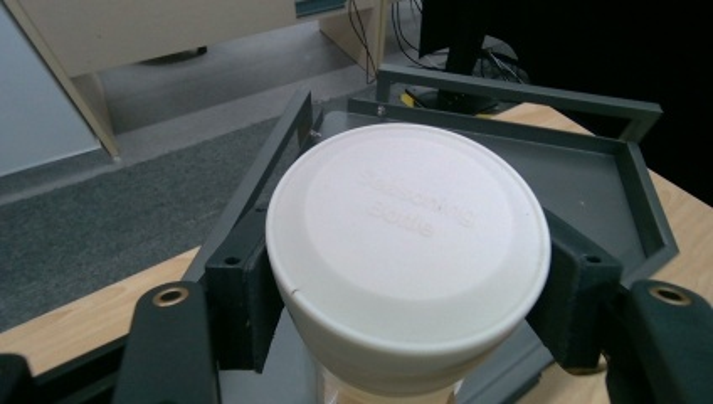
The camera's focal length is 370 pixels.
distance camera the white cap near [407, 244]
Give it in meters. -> Depth: 0.06 meters.
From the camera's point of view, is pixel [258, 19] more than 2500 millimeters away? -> Nope.
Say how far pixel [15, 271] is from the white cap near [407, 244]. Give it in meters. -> Just about 1.63 meters.
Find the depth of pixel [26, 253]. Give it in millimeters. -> I'd estimate 1256 millimeters.
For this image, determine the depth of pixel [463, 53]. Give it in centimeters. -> 131 centimeters, roughly.
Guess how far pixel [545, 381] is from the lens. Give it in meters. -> Its depth is about 0.34 meters.
